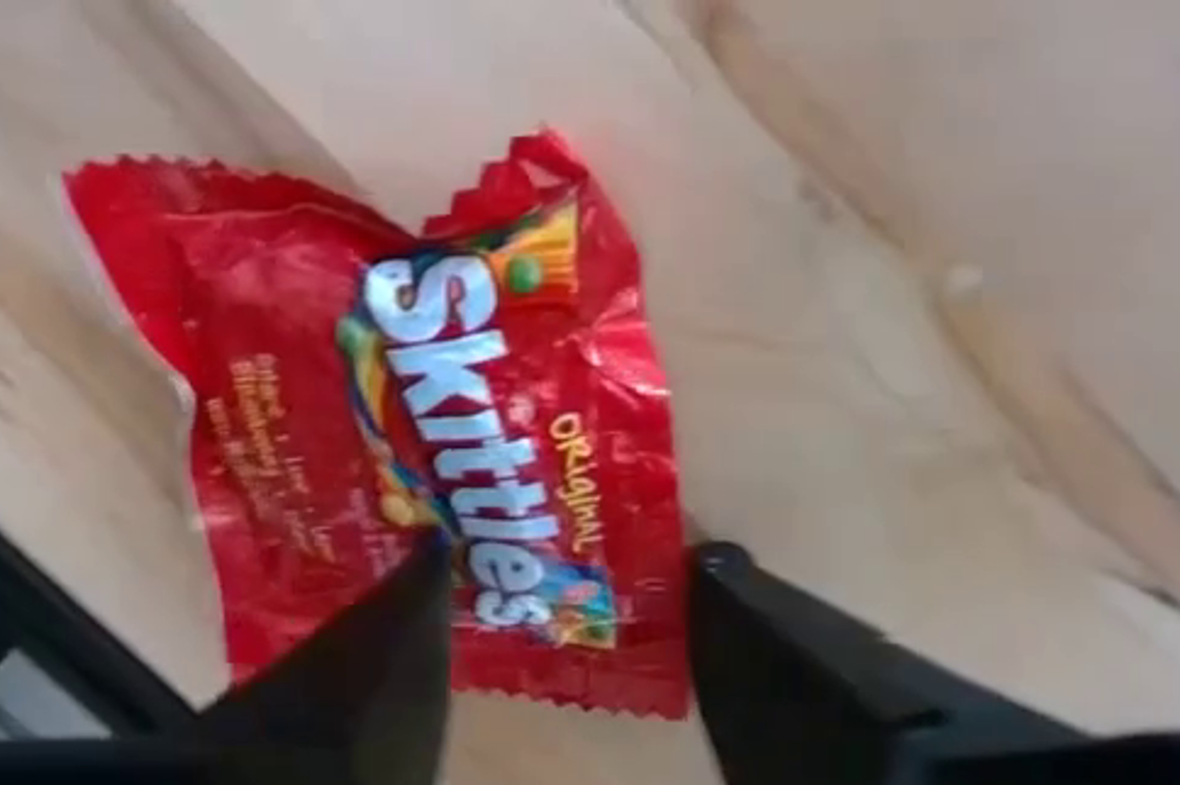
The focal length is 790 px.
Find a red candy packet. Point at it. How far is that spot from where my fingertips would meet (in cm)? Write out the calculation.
Where the fingertips would meet: pixel (582, 575), depth ~ 10.9 cm
Red candy packet: pixel (422, 374), depth ~ 8.8 cm
Forward = object depth - fingertip depth = 8.8 - 10.9 = -2.1 cm
Right of the fingertips ~ -2.0 cm
Down from the fingertips ~ -2.6 cm
Total distance = sqrt(forward**2 + right**2 + down**2) = sqrt((-2.1)**2 + (-2.0)**2 + (-2.6)**2) = 3.9 cm
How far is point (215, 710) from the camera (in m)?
0.06
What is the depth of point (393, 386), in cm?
9.0
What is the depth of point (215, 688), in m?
0.14
